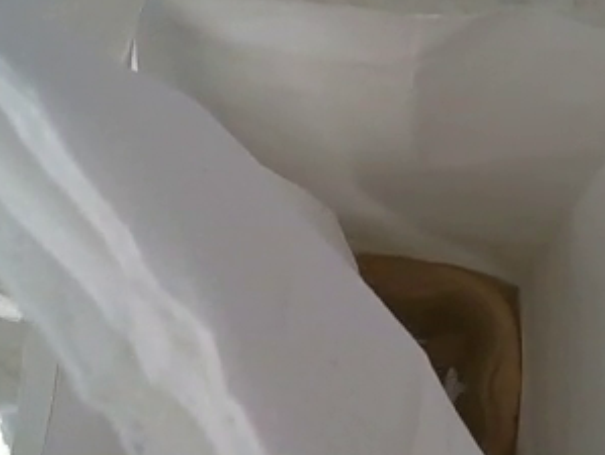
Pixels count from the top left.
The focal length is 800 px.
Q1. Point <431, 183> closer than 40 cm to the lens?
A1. Yes.

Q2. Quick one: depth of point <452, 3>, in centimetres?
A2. 46.0 cm.

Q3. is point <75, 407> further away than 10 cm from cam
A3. Yes.

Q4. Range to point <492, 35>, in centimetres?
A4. 16.4 cm.

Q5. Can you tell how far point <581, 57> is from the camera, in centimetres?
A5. 16.8 cm.

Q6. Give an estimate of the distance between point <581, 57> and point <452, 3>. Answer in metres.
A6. 0.308 m.

